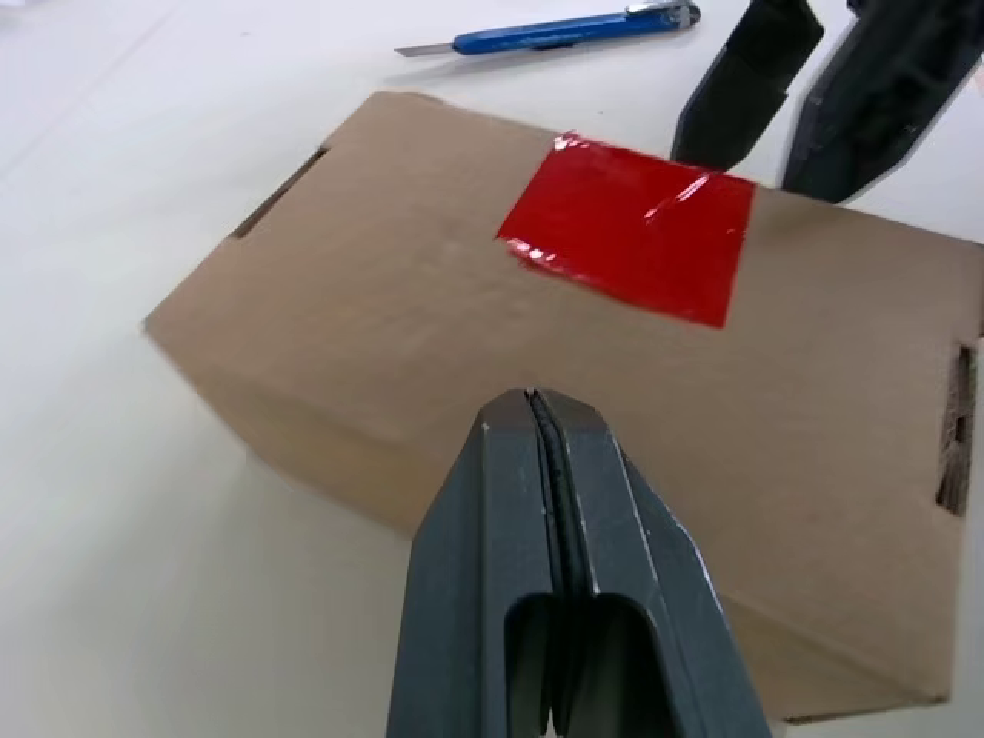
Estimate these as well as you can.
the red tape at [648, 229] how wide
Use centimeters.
4.5 cm
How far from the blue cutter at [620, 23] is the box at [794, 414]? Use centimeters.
22.3 cm
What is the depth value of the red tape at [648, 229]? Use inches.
4.7 in
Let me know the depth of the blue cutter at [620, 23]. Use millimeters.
258 mm
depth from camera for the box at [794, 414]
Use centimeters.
9.8 cm
